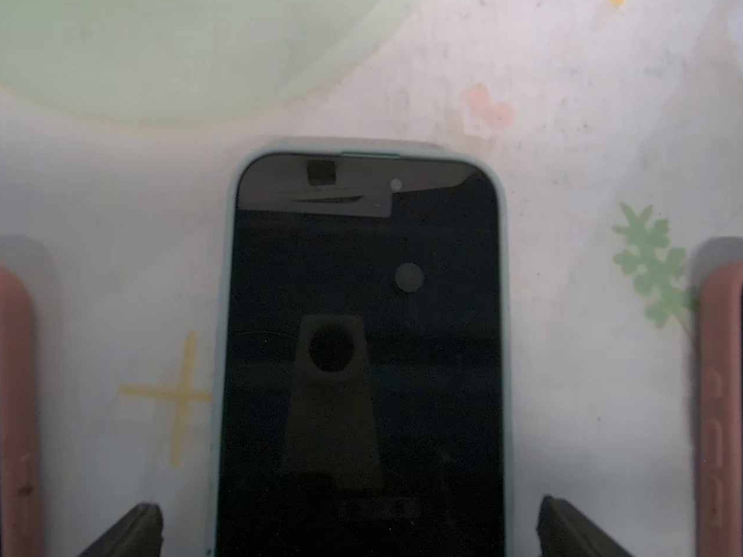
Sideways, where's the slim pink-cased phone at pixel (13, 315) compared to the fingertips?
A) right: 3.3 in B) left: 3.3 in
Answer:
B)
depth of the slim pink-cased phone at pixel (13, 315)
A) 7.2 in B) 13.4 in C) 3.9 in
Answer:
C)
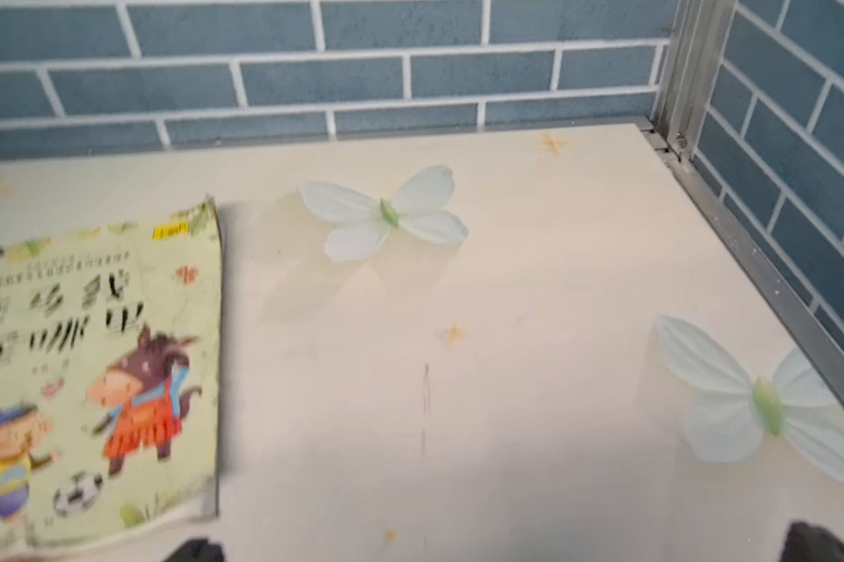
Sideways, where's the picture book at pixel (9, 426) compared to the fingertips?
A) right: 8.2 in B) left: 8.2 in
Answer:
B)
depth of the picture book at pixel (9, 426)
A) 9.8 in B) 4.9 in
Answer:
A)
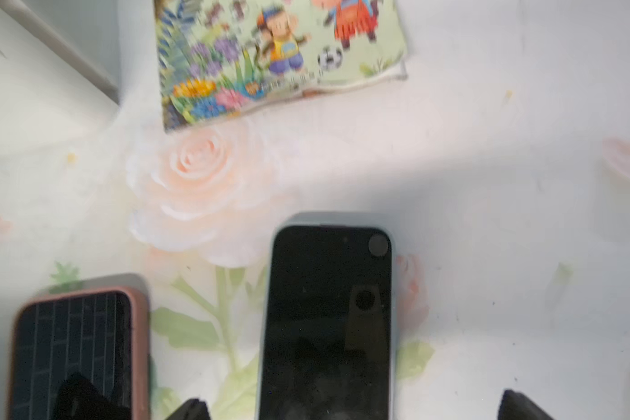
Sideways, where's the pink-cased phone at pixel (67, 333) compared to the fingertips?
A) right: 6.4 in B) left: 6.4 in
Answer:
B)
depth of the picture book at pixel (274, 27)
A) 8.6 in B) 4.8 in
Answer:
A)
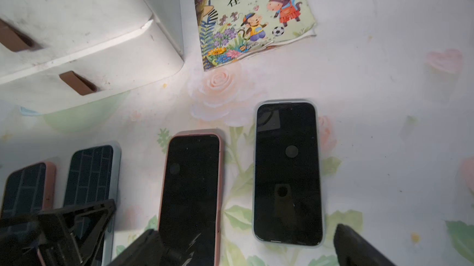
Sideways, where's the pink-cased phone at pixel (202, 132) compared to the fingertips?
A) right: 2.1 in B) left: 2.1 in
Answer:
B)
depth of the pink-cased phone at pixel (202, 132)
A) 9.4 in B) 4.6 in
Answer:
A)
